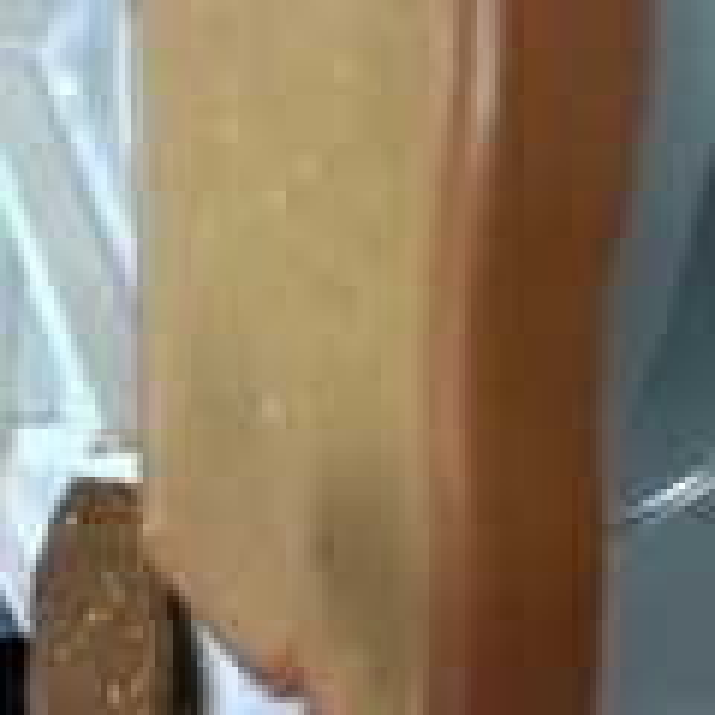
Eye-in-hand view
What distance is the dark brown round patty at (98, 610) from the camera at? -> About 6.9 inches
Nearer to camera: the spot at pixel (211, 574), or the spot at pixel (658, 426)? -> The spot at pixel (211, 574)
I need the actual distance from the spot at pixel (551, 646) to the dark brown round patty at (98, 610), not the on-screen one. -> About 5.2 inches
Please report the distance between the lens and the spot at pixel (98, 265). -> About 5.4 inches
Depth comparison between the spot at pixel (163, 44) and the spot at pixel (551, 646): which is farther? -> The spot at pixel (163, 44)
